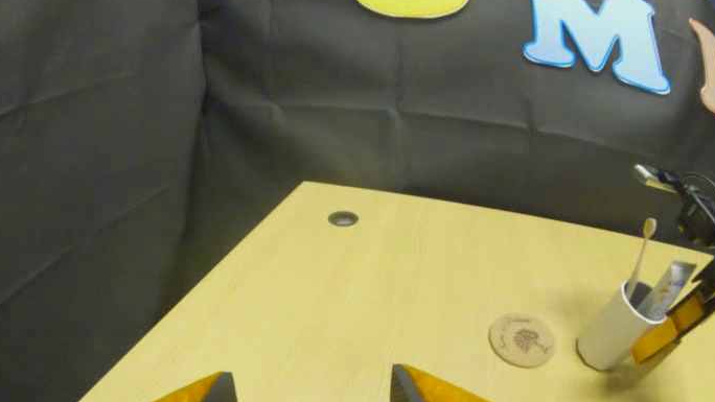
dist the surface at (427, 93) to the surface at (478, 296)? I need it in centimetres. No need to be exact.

Best guess: 56 cm.

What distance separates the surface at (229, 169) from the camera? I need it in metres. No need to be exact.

The depth is 0.95 m.

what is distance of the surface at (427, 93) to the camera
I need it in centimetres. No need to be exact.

It's about 78 cm away.

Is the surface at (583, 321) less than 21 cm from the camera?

No

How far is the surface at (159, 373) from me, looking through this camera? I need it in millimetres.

I'd estimate 269 mm.

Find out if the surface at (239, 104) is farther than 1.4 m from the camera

No

